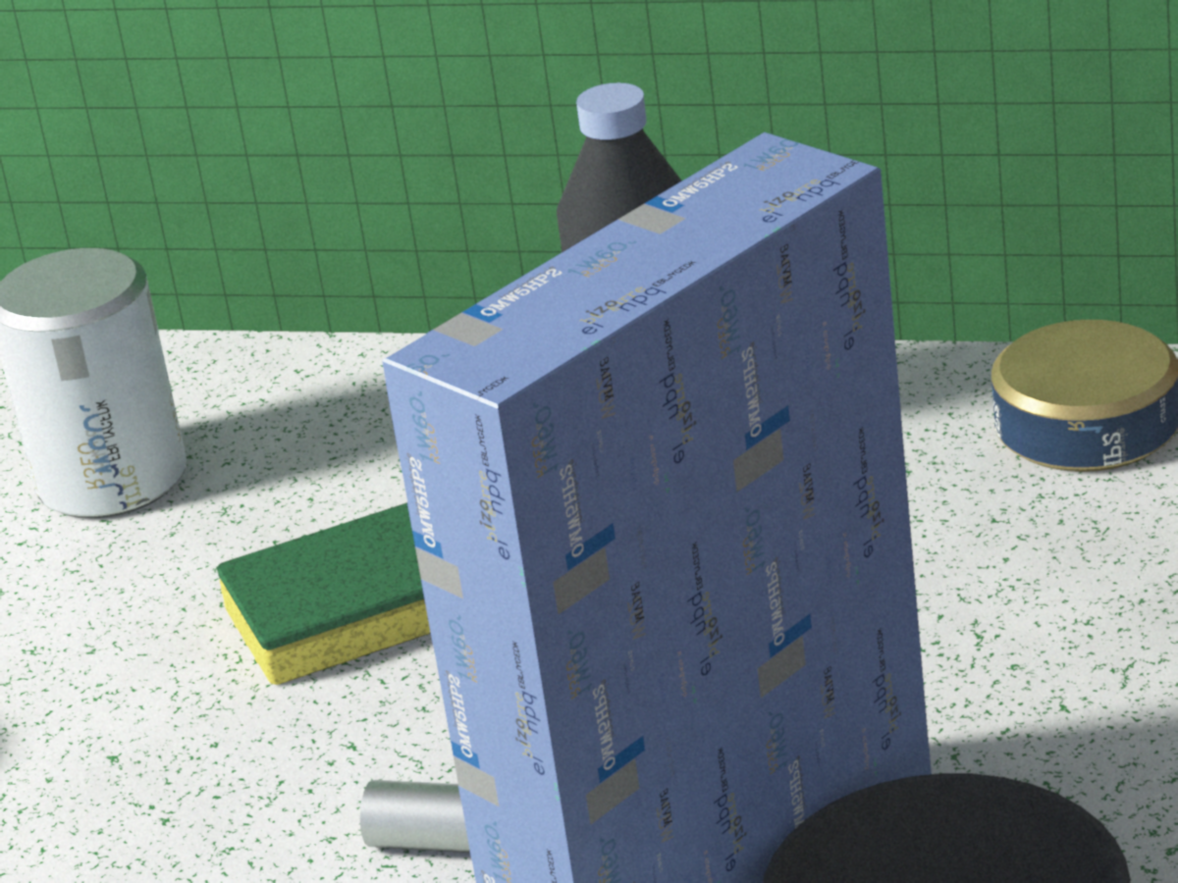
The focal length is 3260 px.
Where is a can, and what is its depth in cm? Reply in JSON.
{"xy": [89, 383], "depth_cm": 150.3}
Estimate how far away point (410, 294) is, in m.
2.01
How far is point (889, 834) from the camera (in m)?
1.24
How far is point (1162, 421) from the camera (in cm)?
147.3
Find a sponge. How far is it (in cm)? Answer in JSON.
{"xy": [328, 595], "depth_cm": 142.1}
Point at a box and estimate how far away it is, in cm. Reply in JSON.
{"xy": [671, 530], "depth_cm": 111.5}
